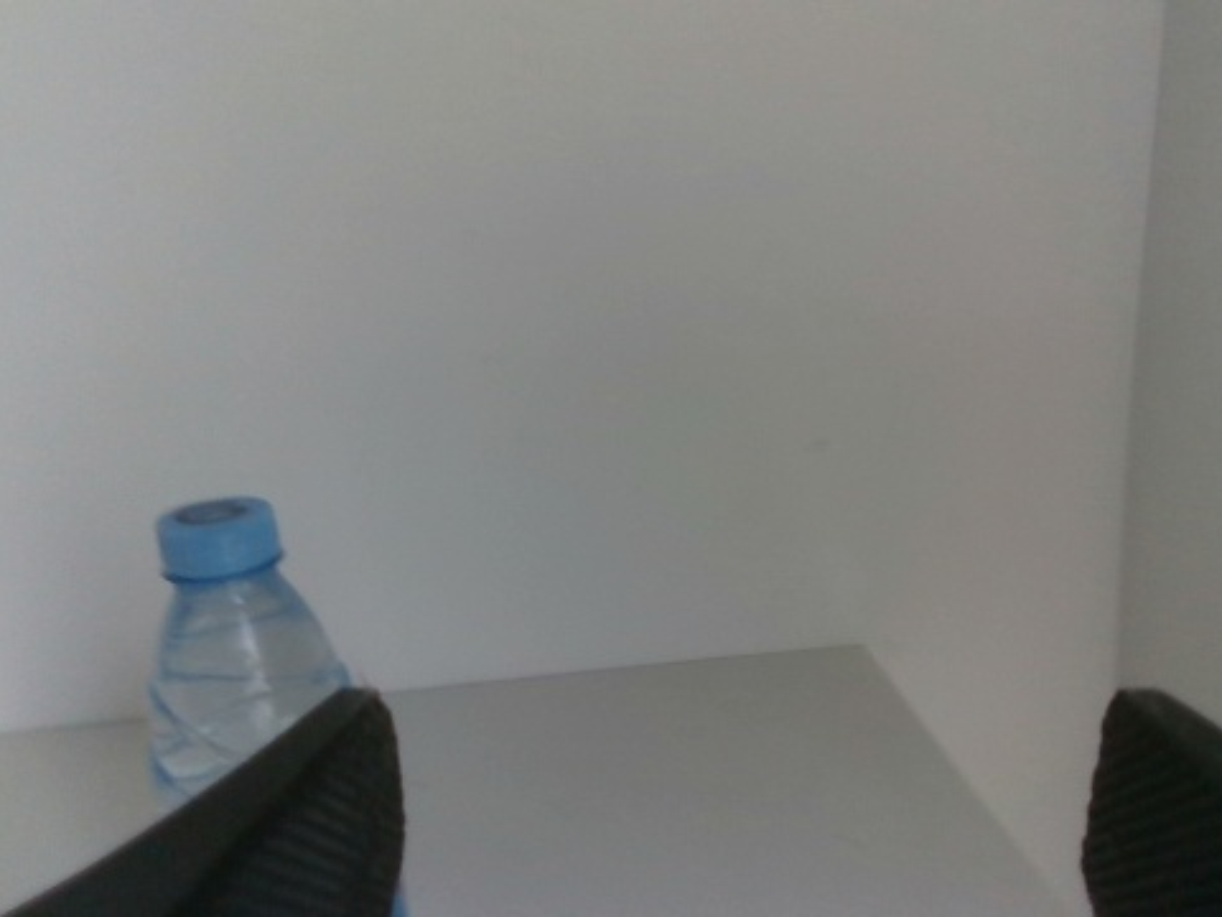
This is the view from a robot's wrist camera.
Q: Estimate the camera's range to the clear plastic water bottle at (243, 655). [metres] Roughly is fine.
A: 0.31
